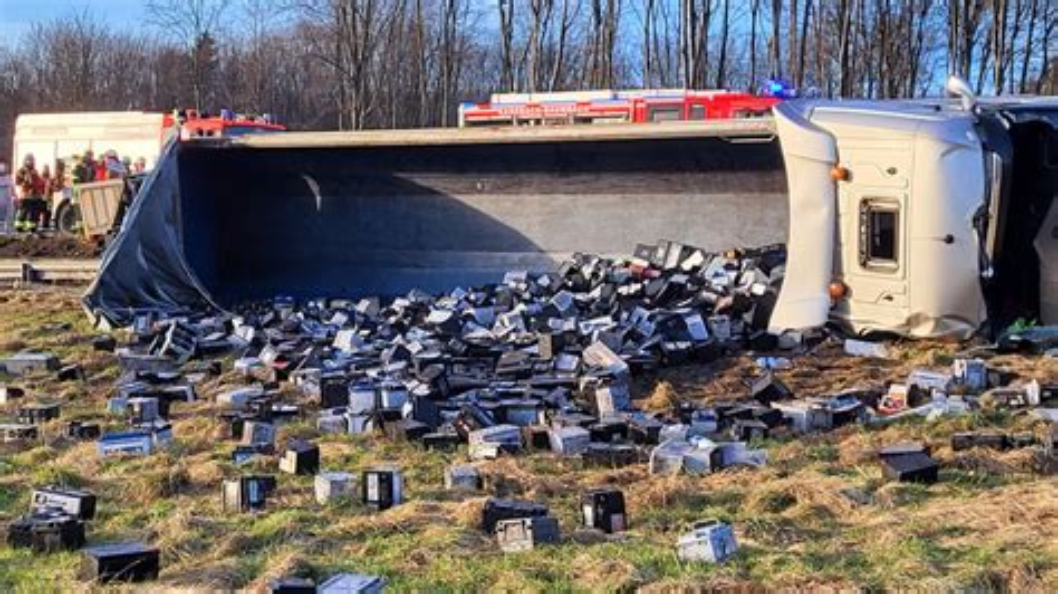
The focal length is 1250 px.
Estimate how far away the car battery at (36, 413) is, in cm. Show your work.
Edges: (17, 416), (60, 410)
Actual size: about 26.0 cm
Size in the image = sqrt((60 - 17)^2 + (416 - 410)^2) = 43 px
Distance from the camera = focal length * actual size / size in the image = 1250 * 26.0 / 43 = 755.8 cm
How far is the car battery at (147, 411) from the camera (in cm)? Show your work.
Edges: (127, 412), (167, 408)
Actual size: about 23.9 cm
Size in the image = sqrt((167 - 127)^2 + (412 - 408)^2) = 40 px
Distance from the camera = focal length * actual size / size in the image = 1250 * 23.9 / 40 = 746.9 cm
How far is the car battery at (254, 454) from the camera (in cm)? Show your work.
Edges: (231, 455), (272, 453)
Actual size: about 21.0 cm
Size in the image = sqrt((272 - 231)^2 + (455 - 453)^2) = 41 px
Distance from the camera = focal length * actual size / size in the image = 1250 * 21.0 / 41 = 640.2 cm
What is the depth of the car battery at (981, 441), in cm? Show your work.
Edges: (950, 441), (1011, 440)
Actual size: about 28.9 cm
Size in the image = sqrt((1011 - 950)^2 + (441 - 440)^2) = 61 px
Distance from the camera = focal length * actual size / size in the image = 1250 * 28.9 / 61 = 592.2 cm
